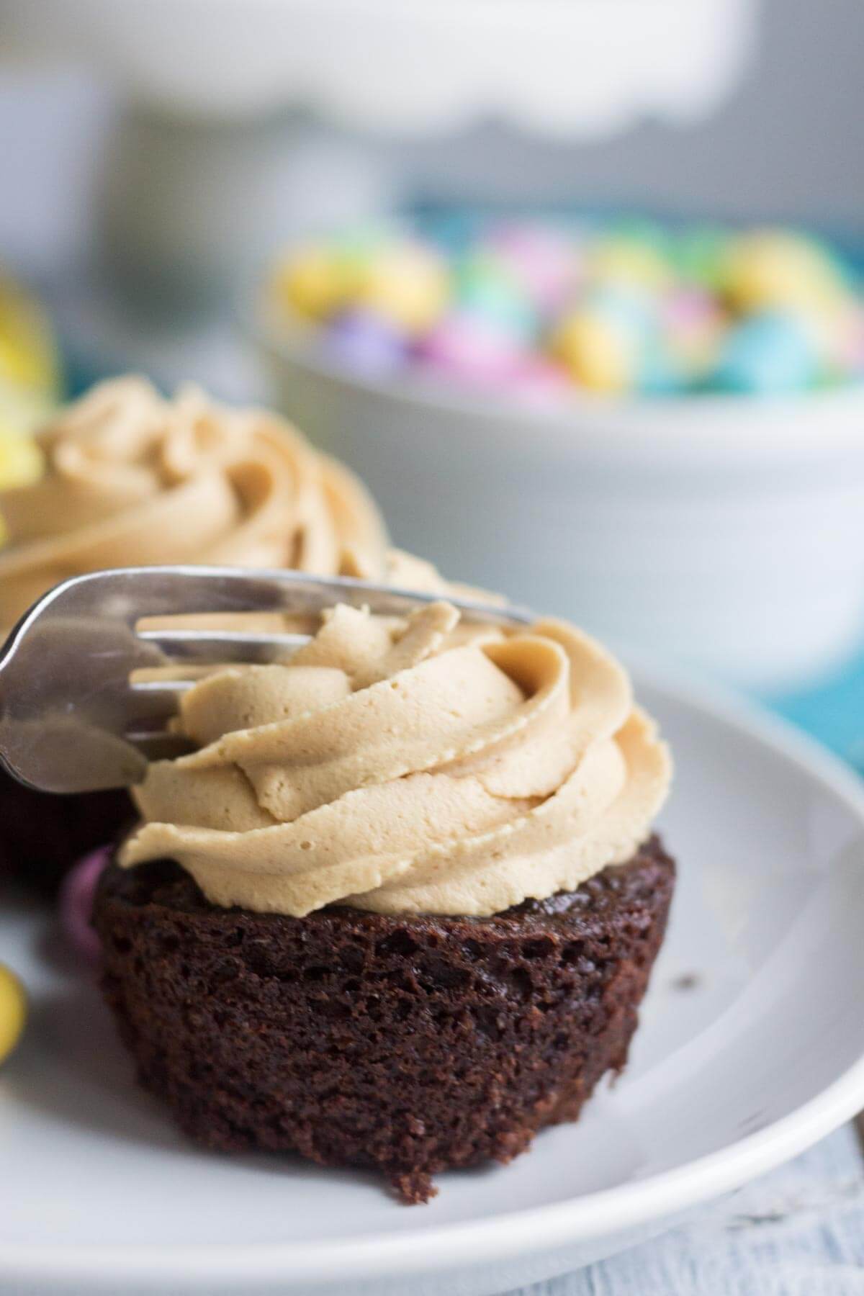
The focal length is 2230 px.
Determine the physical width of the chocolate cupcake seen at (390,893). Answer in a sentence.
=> To fit around the chocolate cupcake seen at (390,893), the fingers should spread 6.6 cm.
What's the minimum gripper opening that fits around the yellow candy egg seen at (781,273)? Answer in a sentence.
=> The real width of the yellow candy egg seen at (781,273) is roughly 1.6 cm.
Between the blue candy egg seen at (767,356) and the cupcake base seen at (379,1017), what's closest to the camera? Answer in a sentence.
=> Of the blue candy egg seen at (767,356) and the cupcake base seen at (379,1017), the one in front from the camera's view is the cupcake base.
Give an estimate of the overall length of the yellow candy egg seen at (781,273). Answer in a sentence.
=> The longest measurement of the yellow candy egg seen at (781,273) is around 2.4 cm.
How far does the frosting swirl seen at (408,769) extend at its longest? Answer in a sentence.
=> Tip to tip, the frosting swirl seen at (408,769) measures about 5.6 cm.
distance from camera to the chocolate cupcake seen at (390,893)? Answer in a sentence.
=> Along the camera's viewing axis, the chocolate cupcake seen at (390,893) is 23.1 cm out.
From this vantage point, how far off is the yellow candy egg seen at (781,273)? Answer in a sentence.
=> In camera coordinates, the yellow candy egg seen at (781,273) has a depth of 45.0 cm.
